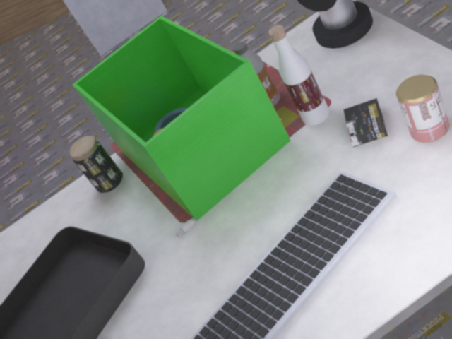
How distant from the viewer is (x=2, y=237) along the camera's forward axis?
5.554 ft

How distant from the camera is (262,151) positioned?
145.2 centimetres

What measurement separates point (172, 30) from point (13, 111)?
2.169 metres

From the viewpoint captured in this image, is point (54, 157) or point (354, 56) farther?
point (54, 157)

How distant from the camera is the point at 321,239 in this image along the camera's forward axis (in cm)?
123.9

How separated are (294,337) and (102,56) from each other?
104.48 inches

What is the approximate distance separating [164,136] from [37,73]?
8.604ft

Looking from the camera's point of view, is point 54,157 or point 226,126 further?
point 54,157

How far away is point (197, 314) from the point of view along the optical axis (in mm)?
1266

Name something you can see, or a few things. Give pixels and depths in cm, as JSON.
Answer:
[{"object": "box", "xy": [365, 122], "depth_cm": 137.9}, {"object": "keyboard", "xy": [299, 261], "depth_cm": 122.7}]

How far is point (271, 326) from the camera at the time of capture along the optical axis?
115.8 cm

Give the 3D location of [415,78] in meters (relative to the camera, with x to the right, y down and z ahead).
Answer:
(0.344, -0.166, 1.282)

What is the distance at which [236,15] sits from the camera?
3258 millimetres

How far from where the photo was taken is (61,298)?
1.448 metres

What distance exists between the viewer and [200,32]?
10.821 ft

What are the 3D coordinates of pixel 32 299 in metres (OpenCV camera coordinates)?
(-0.406, 0.273, 1.485)

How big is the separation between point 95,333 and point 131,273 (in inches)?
5.17

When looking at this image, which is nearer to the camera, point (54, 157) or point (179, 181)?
point (179, 181)
